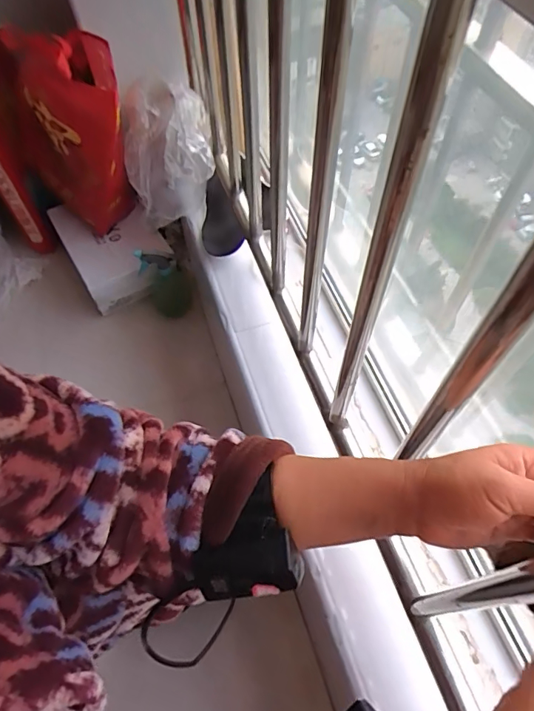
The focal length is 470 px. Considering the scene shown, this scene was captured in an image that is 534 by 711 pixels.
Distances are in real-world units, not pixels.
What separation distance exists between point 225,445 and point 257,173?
552mm

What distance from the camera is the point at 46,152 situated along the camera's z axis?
110.3cm

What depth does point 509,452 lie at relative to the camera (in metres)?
0.31

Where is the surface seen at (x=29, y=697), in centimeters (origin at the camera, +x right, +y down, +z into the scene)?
(-11.8, 17.0, 23.3)

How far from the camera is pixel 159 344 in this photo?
1.26 metres

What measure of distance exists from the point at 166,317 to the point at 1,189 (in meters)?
0.49

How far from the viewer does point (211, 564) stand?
1.019ft

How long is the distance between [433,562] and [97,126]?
90.7 centimetres

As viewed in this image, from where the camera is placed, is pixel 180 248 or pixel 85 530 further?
pixel 180 248

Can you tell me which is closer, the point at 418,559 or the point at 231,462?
the point at 231,462

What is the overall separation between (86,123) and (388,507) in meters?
0.87

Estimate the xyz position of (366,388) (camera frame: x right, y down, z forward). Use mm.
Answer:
(158, 52, 742)

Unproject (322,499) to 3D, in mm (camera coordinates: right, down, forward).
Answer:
(39, 102, 331)

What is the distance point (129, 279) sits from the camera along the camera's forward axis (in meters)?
1.12

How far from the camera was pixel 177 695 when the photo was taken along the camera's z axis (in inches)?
36.16

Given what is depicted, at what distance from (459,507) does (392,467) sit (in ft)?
0.16

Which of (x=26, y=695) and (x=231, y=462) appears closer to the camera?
(x=26, y=695)

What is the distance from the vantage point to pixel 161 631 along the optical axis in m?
0.99

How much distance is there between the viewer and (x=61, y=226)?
1.21 metres

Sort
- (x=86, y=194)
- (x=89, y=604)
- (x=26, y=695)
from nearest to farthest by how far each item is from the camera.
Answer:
(x=26, y=695) < (x=89, y=604) < (x=86, y=194)

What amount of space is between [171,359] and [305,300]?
2.359 feet

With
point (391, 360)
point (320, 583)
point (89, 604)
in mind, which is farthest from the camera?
point (391, 360)

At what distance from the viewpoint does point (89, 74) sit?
963 millimetres
